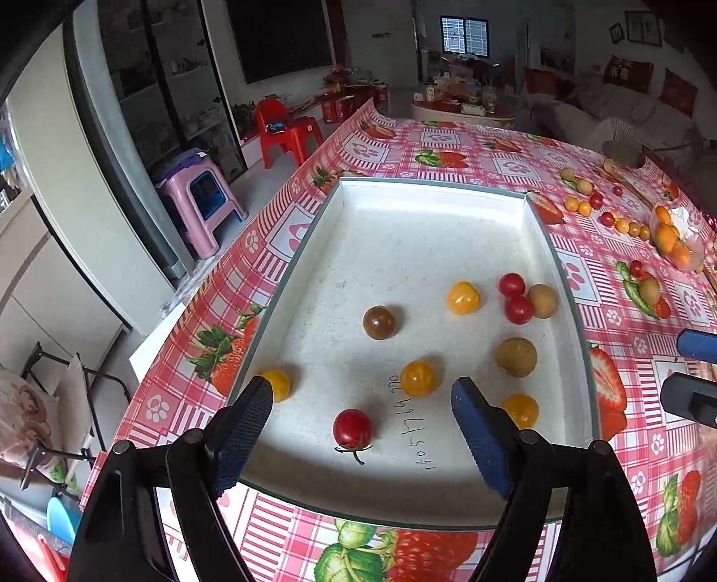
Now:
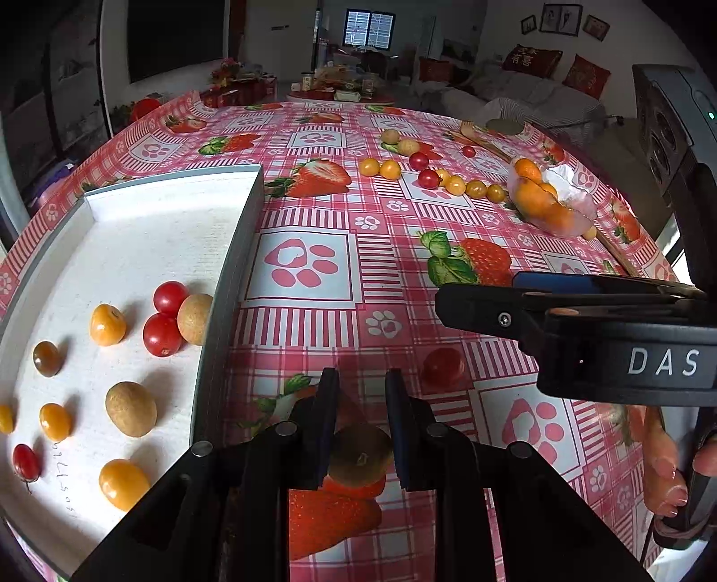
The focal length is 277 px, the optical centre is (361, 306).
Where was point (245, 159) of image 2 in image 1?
[473, 178]
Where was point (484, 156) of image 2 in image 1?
[626, 195]
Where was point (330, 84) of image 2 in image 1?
[454, 97]
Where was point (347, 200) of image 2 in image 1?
[568, 230]
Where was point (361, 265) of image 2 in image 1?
[594, 280]
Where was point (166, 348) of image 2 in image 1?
[524, 318]
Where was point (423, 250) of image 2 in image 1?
[618, 275]
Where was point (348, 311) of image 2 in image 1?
[597, 308]
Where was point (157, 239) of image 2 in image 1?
[448, 235]
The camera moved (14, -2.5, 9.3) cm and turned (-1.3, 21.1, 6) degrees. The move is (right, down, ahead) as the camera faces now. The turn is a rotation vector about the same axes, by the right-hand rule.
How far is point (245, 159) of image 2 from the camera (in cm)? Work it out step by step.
Match in image 1: (473, 178)
Lens distortion: too large to triangulate
Depth by eye ~ 26.7 cm
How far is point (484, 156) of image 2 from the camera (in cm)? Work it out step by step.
Match in image 1: (626, 195)
Lens distortion: too large to triangulate
Depth by eye ~ 37.4 cm
